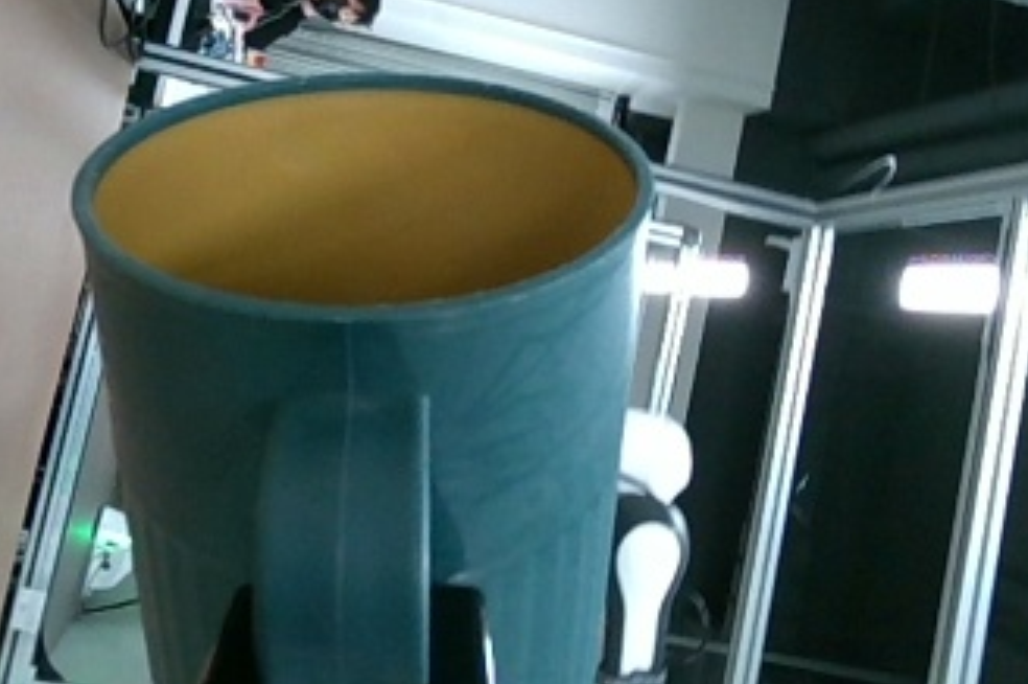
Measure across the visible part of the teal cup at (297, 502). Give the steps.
Real size ≈ 6.3 cm
Opposite edges: (126, 502), (612, 502)
Size in pixels = 612 - 126 = 486 px
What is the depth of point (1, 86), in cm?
110.6
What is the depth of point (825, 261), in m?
2.055
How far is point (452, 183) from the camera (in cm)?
19.6
